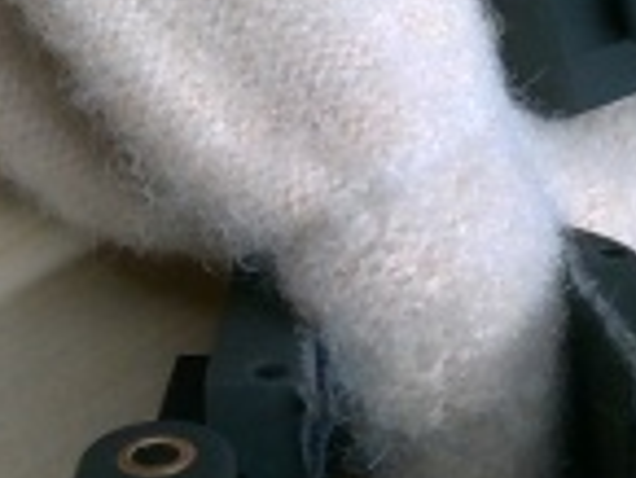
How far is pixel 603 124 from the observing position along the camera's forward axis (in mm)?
115

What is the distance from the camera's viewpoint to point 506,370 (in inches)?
3.26

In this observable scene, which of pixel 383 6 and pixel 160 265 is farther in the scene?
pixel 160 265

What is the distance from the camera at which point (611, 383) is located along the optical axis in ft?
0.255

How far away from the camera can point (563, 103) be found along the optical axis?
0.314ft

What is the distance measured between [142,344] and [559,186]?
5.0cm

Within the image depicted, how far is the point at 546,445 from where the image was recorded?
0.279 ft

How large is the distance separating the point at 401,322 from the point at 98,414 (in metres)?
0.044

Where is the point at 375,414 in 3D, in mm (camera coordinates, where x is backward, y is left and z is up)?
(-83, -5, -15)

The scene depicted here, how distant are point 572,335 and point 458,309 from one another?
0.013 m

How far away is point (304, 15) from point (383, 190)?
0.61 inches

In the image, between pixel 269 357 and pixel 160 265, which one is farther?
pixel 160 265

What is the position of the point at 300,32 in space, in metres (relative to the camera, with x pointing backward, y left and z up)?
(-0.075, 0.001, 0.016)

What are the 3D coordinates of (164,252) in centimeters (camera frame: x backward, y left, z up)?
(-10.1, 1.6, -0.1)

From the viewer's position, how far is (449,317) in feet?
0.264

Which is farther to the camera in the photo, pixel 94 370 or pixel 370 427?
pixel 94 370

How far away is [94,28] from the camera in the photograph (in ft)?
0.246

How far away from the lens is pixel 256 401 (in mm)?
73

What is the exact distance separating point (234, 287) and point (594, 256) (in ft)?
0.115

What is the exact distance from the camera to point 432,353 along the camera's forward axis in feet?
0.265
